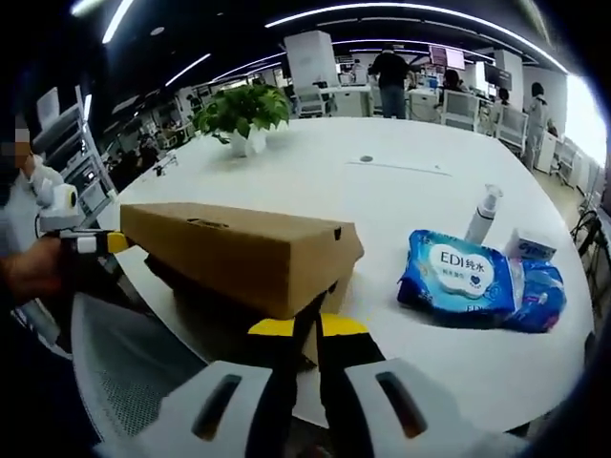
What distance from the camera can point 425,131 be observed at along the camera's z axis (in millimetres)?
708

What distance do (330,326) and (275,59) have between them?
697.6cm

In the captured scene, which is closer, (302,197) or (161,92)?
(302,197)

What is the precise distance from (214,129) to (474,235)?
80.7cm

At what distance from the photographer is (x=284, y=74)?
466.3cm

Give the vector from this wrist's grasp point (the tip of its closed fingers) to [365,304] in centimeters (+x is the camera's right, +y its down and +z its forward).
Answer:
(6.6, 4.9, 11.4)

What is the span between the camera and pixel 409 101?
2.24m

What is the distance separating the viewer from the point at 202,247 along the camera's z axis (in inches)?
4.17

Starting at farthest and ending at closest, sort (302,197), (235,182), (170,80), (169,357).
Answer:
(170,80), (235,182), (302,197), (169,357)

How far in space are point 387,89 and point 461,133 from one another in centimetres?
201.6

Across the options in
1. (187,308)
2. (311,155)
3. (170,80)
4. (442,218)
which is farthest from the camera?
(170,80)

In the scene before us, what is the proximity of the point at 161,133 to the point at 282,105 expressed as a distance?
6.15m

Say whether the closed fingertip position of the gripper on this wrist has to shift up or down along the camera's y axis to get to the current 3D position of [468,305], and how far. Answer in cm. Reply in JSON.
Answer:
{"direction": "down", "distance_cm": 4.2}

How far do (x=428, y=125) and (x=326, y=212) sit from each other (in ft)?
2.73

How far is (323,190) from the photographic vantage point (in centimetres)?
45.9

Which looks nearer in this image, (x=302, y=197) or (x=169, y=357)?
(x=169, y=357)

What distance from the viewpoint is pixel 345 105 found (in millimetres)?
2756

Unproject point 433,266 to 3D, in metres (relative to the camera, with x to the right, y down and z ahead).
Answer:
(0.165, 0.053, 0.219)

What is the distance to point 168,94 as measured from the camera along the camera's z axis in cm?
437.1

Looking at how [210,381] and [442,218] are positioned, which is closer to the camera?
[210,381]

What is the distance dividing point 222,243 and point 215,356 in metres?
0.22

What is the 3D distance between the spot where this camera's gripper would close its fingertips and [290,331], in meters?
0.05

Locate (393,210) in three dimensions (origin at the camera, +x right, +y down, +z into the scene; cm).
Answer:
(17.1, -3.0, 36.7)

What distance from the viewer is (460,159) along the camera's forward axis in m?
0.48

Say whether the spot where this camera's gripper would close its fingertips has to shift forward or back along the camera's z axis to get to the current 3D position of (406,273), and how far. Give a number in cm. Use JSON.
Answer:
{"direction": "forward", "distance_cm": 8.9}

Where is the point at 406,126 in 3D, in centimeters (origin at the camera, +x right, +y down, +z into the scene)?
(46.8, -46.7, 77.7)

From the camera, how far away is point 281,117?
0.67 meters
